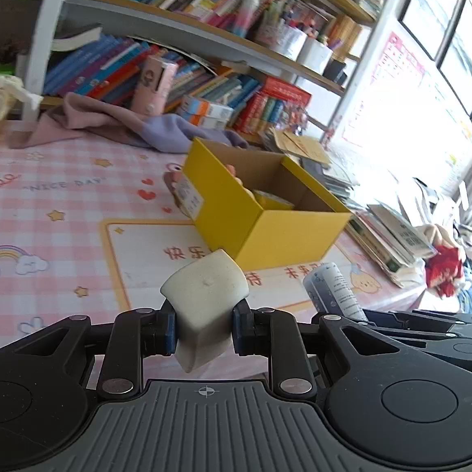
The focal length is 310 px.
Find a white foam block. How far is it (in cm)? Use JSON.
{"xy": [205, 301], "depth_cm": 12.0}
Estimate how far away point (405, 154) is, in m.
1.812
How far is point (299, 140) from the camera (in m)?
0.896
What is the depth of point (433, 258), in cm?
147.5
